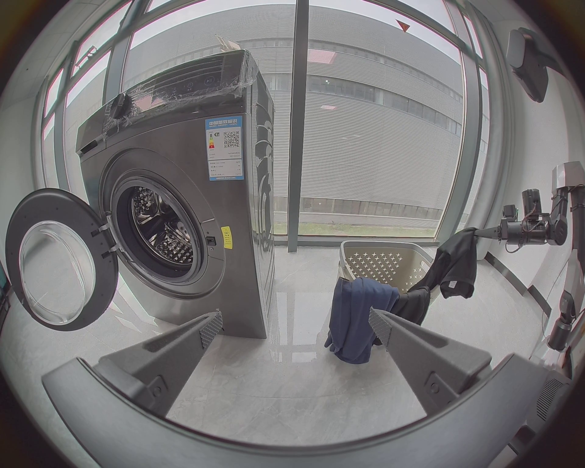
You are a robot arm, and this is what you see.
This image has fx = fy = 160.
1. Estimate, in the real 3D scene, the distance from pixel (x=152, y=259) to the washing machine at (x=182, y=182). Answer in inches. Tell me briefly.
It's about 14.2 inches.
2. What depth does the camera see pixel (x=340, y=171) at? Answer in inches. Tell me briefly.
I'd estimate 39.8 inches.
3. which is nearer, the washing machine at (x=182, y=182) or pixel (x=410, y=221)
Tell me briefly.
The washing machine at (x=182, y=182), by the look of it.
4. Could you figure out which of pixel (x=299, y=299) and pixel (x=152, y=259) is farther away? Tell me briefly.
Pixel (x=299, y=299), by depth.
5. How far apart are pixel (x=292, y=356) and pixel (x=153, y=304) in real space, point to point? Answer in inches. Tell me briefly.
Best guess: 23.5 inches.
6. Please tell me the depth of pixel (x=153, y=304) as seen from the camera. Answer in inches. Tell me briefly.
The camera is 19.2 inches from pixel (x=153, y=304).
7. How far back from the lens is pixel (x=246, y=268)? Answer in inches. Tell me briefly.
I'd say 14.4 inches.
